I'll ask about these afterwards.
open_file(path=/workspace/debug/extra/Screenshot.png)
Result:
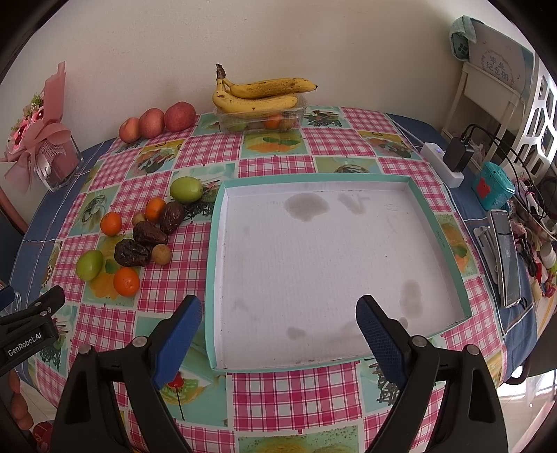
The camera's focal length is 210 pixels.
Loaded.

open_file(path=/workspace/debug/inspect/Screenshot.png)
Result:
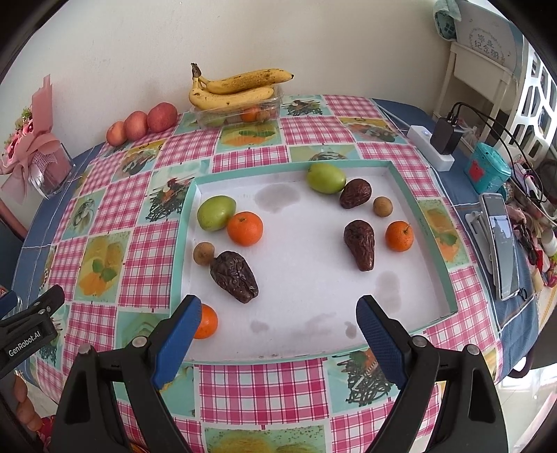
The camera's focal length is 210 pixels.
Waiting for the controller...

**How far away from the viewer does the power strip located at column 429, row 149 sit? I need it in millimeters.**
About 308 mm.

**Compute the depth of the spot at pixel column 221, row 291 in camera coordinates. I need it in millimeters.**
About 217 mm.

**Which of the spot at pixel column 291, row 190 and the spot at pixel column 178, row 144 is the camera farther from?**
The spot at pixel column 178, row 144.

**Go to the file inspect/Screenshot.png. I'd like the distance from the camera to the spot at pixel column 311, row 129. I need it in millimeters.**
About 354 mm.

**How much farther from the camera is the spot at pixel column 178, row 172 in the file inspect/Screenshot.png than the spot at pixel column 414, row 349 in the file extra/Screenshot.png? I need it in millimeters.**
262 mm.

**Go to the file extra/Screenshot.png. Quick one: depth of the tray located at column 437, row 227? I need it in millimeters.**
About 234 mm.

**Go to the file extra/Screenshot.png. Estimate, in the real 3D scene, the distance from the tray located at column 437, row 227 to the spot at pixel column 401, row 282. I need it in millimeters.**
About 100 mm.

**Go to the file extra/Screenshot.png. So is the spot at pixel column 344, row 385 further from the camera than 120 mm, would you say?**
Yep.

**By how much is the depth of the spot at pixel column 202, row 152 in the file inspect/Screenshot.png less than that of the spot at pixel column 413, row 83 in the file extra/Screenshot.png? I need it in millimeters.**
55 mm.

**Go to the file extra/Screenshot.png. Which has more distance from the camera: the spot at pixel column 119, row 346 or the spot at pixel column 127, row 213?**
The spot at pixel column 127, row 213.

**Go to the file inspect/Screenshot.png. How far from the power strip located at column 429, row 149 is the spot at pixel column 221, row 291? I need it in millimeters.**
About 429 mm.

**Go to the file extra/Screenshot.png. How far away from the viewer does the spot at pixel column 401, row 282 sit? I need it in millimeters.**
About 221 mm.

